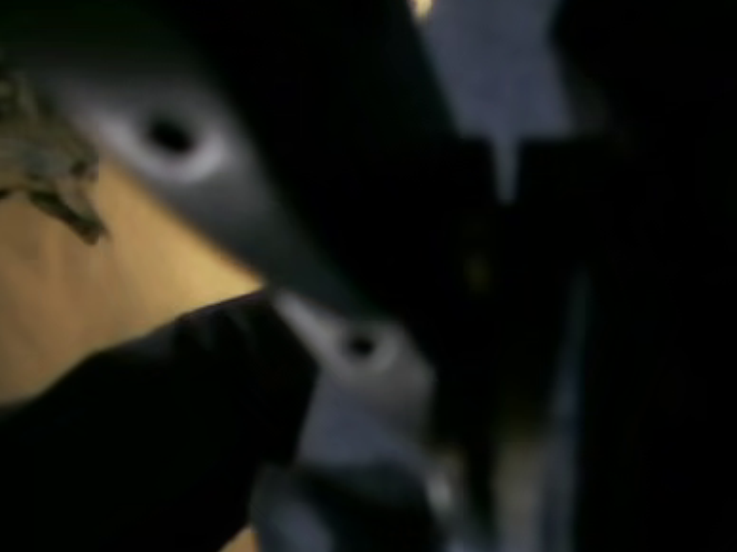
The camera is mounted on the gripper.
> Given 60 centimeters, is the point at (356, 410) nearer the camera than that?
Yes
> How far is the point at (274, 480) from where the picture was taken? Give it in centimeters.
Approx. 28.0 centimeters
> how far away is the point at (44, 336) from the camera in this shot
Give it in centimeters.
Approx. 247.1 centimeters
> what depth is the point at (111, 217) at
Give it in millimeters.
Approx. 2072 millimeters
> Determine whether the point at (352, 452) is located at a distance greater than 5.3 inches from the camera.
Yes
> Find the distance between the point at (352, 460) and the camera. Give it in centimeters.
Approx. 26.6 centimeters
